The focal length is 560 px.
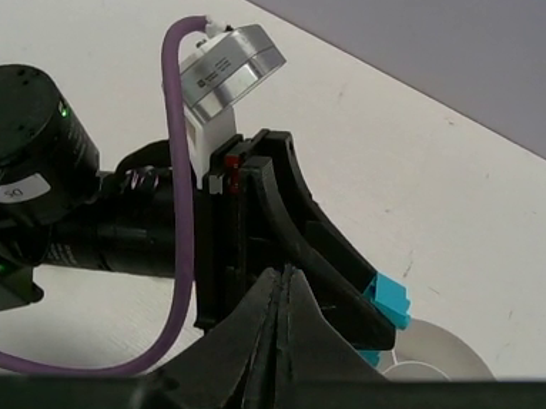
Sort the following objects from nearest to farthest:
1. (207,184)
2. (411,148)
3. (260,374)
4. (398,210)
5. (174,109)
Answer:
(260,374)
(174,109)
(207,184)
(398,210)
(411,148)

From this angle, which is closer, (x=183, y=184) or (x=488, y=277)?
(x=183, y=184)

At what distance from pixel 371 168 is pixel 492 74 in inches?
6.72

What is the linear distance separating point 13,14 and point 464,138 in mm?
556

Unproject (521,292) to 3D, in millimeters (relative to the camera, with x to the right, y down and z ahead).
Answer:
(245, 87, 533)

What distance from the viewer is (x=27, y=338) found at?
0.47m

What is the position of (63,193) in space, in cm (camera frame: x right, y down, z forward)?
(-9.7, -0.5, 26.6)

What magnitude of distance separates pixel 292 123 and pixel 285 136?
0.32 metres

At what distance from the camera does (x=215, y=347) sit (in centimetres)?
9.4

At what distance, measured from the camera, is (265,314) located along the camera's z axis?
11.1cm

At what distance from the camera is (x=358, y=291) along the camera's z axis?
316 mm

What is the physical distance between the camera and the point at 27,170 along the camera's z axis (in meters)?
0.25

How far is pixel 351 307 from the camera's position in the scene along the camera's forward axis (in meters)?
0.28

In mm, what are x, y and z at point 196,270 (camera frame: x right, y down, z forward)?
(-37, 32, 275)

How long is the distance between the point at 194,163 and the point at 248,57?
2.17 inches

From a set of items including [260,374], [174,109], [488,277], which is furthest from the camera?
[488,277]

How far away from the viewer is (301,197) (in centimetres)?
31.1

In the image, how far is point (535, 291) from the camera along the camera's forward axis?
534 mm

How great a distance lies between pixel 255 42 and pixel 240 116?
0.38 metres

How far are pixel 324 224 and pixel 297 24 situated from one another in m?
0.47

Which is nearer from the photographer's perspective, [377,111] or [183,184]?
[183,184]

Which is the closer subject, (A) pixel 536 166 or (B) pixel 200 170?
(B) pixel 200 170

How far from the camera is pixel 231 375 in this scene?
0.264 ft
